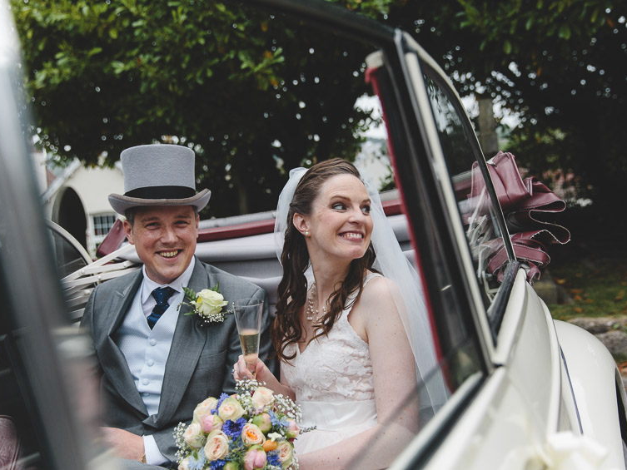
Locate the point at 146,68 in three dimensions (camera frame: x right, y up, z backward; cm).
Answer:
(-159, 158, -523)

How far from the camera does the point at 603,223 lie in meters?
11.2

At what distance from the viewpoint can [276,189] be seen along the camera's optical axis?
24.2 feet

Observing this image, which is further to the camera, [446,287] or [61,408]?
[446,287]

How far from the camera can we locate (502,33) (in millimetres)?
5339

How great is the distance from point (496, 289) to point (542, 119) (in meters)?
9.63

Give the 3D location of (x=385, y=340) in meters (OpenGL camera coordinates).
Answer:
(0.26, -0.38, -1.98)

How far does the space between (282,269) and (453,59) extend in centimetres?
474

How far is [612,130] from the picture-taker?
9.82m

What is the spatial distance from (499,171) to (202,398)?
1763 millimetres

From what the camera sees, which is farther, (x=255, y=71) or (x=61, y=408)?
(x=255, y=71)

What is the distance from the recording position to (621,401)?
2.15 m

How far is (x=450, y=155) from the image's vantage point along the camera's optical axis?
136 cm

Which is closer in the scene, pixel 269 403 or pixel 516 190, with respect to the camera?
pixel 269 403

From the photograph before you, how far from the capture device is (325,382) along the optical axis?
2.12 metres

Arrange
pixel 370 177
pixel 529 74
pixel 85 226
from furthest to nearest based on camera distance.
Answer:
pixel 529 74 > pixel 85 226 > pixel 370 177

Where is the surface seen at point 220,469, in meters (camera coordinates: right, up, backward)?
(-0.27, -0.67, -1.56)

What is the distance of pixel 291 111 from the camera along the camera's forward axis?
635 cm

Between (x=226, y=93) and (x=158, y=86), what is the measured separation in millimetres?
665

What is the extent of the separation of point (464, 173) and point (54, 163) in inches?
46.0

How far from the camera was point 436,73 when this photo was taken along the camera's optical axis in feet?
4.93

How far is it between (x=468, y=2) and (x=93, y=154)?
419 centimetres

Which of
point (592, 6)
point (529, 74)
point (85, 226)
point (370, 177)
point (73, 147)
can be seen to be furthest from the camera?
point (529, 74)
